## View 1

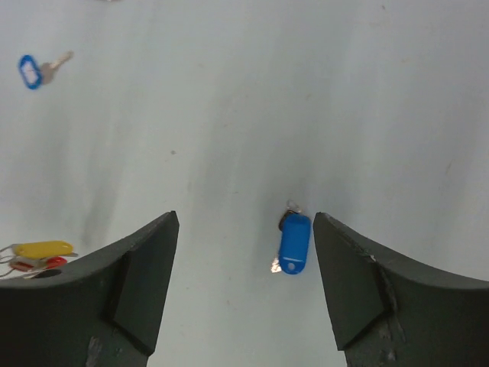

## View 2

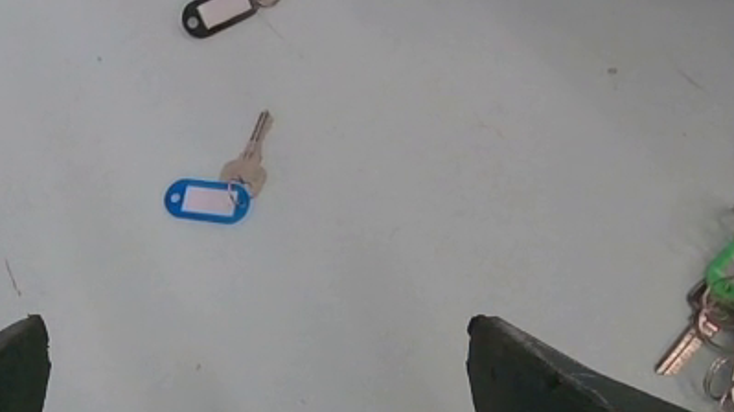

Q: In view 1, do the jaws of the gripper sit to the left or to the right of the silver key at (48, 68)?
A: Right.
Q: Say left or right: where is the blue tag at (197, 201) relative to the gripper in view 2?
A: Left.
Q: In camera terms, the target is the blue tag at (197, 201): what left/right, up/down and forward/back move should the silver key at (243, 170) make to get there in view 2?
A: Left: 25 mm, down: 17 mm, back: 2 mm.
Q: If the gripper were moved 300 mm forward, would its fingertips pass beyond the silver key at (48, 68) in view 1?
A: Yes.
